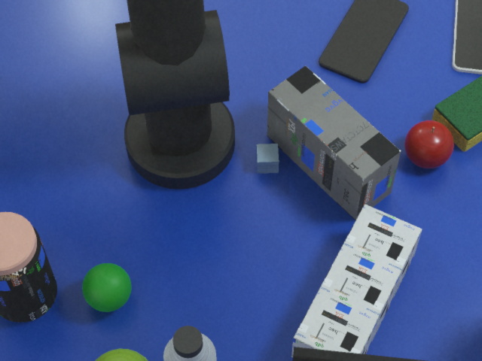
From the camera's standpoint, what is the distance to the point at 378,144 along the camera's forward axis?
1.222m

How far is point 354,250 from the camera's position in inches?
46.65

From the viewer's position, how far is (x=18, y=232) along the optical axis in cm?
112.0

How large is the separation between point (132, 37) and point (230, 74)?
0.900 feet

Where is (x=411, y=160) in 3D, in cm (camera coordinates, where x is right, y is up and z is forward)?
(21.4, 2.5, 130.3)

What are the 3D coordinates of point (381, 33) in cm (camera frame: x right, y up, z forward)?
(19.2, 20.2, 142.3)

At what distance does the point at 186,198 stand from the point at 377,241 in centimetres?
25.5

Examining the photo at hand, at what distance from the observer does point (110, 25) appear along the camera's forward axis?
1.445 metres

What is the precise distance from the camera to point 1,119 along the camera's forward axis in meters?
1.364

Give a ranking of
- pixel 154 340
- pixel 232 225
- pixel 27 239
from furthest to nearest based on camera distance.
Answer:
pixel 232 225
pixel 154 340
pixel 27 239

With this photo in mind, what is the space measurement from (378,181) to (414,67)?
23.7cm

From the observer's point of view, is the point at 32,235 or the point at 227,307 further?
the point at 227,307

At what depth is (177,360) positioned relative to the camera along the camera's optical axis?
1062 mm

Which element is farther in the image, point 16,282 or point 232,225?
point 232,225

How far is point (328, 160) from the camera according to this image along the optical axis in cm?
124.1

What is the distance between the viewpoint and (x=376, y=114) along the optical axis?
1364 mm

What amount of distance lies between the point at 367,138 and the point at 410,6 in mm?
315
